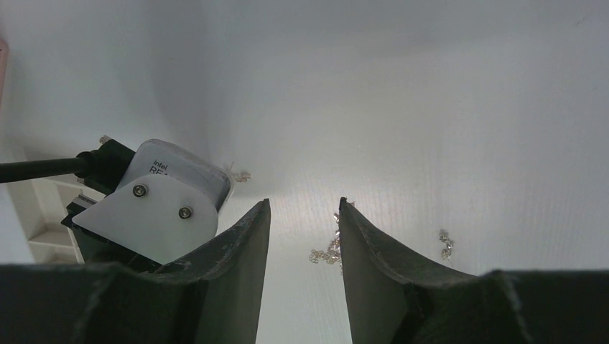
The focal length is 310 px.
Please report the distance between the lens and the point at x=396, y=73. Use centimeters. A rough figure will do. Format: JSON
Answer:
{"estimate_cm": 21}
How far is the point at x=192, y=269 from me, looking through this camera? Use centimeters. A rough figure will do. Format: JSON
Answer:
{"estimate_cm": 7}
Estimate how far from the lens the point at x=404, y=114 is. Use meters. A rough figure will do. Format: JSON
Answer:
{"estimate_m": 0.22}
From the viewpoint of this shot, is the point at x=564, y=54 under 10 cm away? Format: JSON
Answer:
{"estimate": false}
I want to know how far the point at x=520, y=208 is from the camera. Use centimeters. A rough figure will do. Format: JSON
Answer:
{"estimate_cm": 22}
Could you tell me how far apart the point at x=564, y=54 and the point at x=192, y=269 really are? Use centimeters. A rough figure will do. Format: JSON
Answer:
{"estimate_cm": 23}
